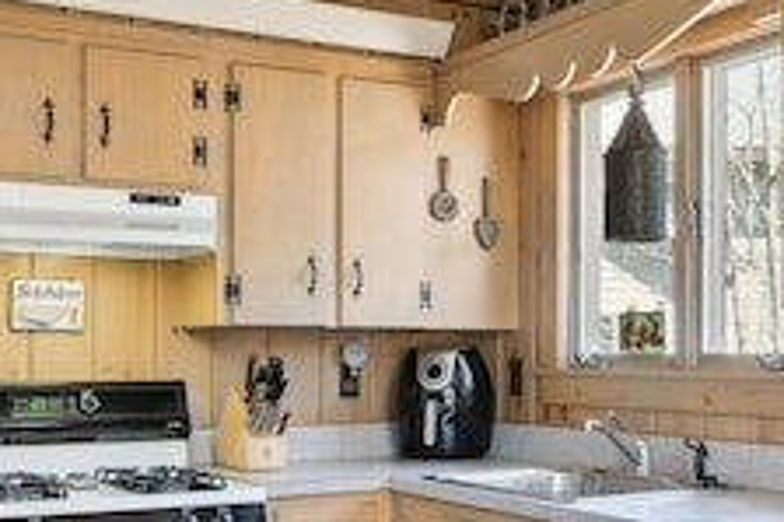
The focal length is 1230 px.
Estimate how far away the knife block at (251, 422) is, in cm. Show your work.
Opposite edges: (243, 384), (243, 471)
Actual size ~ 25.1 cm
Apparent size = 471 - 384 = 87 px
Distance = focal length * actual size / apparent size = 1230 * 25.1 / 87 = 354.9 cm
